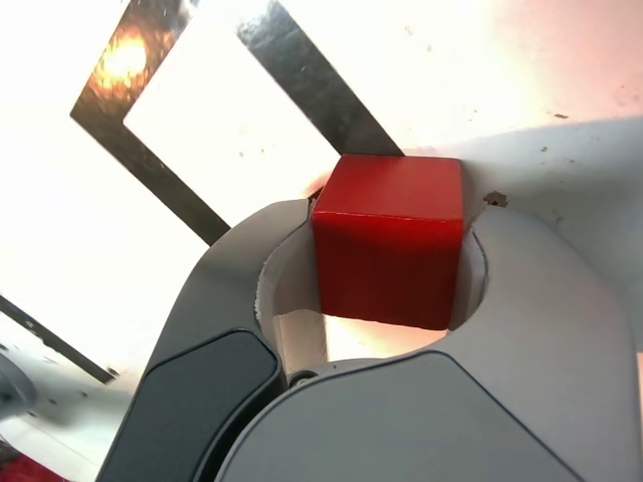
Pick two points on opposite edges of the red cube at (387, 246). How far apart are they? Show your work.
Actual size ≈ 5.3 cm
Edge pixels: (384, 322), (391, 157)
Size in pixels = √((391 - 384)² + (322 - 157)²) = 165 px
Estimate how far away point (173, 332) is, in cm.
7.6
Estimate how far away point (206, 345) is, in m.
0.072
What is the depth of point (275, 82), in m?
0.129
